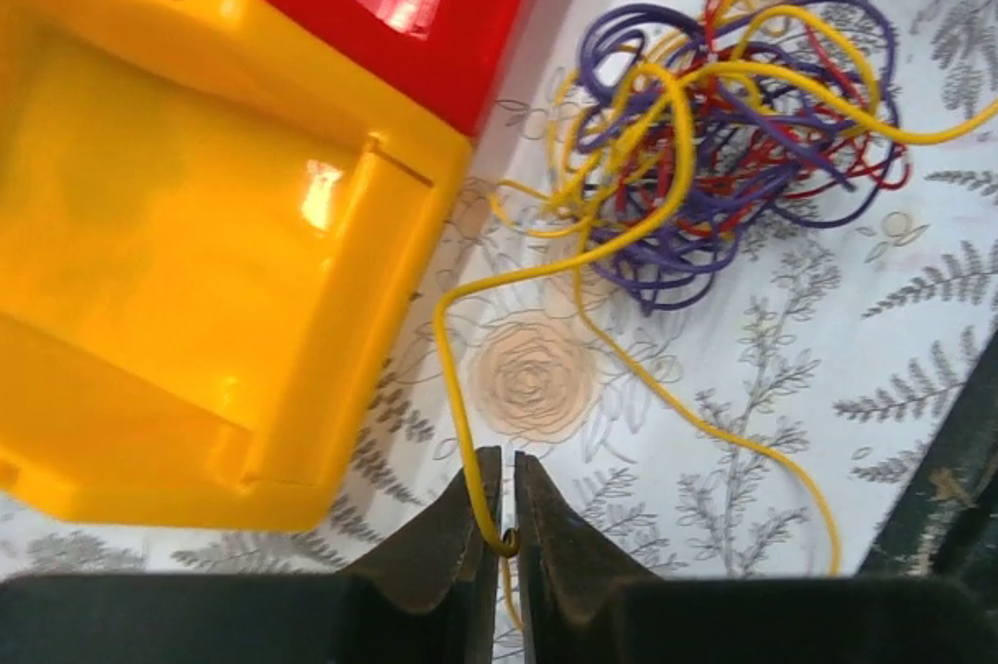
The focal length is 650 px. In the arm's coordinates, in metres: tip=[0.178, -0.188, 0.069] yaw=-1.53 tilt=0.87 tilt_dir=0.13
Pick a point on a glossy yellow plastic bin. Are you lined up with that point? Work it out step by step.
Glossy yellow plastic bin: at (165, 285)
Spot straight below the gripper: (530, 444)
Offset right in the picture ~ -0.125 m
Offset up in the picture ~ 0.053 m
Picture right, in the arm's axes = (cos(yaw), sin(yaw)) = (cos(-1.53), sin(-1.53)) = (0.041, -0.999)
Picture up, in the arm's axes = (-sin(yaw), cos(yaw)) = (0.999, 0.041)
Move = offset right * picture right + offset up * picture up = -0.125 * (0.041, -0.999) + 0.053 * (0.999, 0.041) = (0.048, 0.127) m
New position = tip + move = (0.178, -0.188) + (0.048, 0.127) = (0.226, -0.061) m
Length of the move = sqrt(0.048**2 + 0.127**2) = 0.136 m
Lined up (within 0.02 m)? 0.136 >= 0.02, so no
